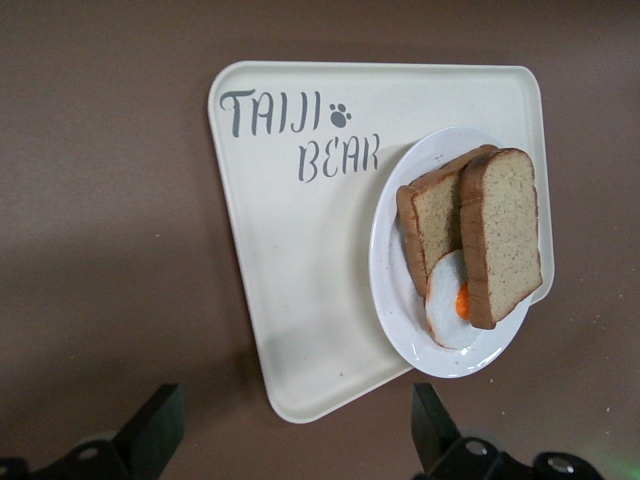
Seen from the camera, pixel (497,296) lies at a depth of 0.321 meters.
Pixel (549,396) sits 0.494 meters from the camera.
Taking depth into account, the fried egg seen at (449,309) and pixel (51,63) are 0.324 meters apart.
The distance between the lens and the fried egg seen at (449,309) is 0.333 meters.
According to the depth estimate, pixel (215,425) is 0.264 meters from the camera.
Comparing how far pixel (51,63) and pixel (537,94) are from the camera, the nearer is pixel (51,63).
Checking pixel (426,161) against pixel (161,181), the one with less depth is pixel (161,181).
